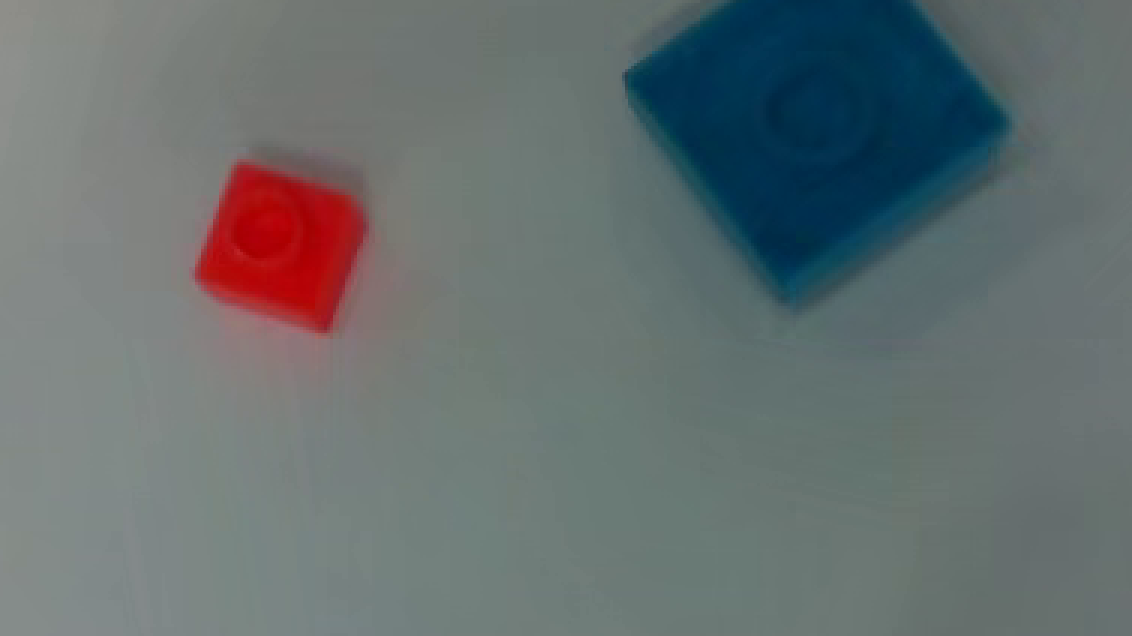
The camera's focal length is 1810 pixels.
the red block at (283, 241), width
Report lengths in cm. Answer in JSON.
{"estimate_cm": 1.7}
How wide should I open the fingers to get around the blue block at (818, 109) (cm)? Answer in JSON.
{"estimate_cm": 3.3}
